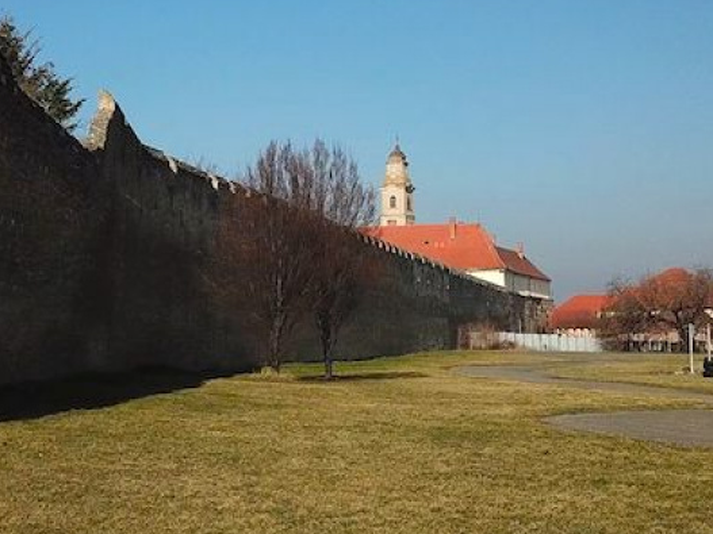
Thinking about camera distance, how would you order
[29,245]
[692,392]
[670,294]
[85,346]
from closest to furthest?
[29,245] < [85,346] < [692,392] < [670,294]

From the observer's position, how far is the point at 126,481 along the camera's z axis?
28.5 feet

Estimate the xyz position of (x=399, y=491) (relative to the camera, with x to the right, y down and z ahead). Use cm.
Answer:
(34, 180, 872)

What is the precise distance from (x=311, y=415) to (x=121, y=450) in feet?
16.5

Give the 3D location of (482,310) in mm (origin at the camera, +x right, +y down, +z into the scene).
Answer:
(7547, 2589, 65579)

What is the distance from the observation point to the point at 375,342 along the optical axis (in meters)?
43.2

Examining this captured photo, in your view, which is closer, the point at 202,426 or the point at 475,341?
the point at 202,426

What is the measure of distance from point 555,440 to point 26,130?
867cm

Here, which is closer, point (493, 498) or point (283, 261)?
point (493, 498)

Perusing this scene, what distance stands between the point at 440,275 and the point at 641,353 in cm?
1730

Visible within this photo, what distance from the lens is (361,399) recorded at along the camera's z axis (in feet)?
61.8

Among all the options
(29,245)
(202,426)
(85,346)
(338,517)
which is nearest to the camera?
(338,517)

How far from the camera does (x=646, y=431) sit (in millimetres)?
14241

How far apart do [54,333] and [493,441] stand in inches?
314

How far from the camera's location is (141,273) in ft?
74.6

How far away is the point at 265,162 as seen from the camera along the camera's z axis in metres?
26.0

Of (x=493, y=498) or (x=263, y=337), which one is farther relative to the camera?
(x=263, y=337)

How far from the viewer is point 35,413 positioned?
12.8 m

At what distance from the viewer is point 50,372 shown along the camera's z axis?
1693 cm

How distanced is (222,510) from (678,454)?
18.7 ft

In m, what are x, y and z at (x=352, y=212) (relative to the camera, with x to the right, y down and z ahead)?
(-0.11, -1.34, 26.14)

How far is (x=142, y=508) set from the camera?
24.9 feet

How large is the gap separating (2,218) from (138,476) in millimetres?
6774
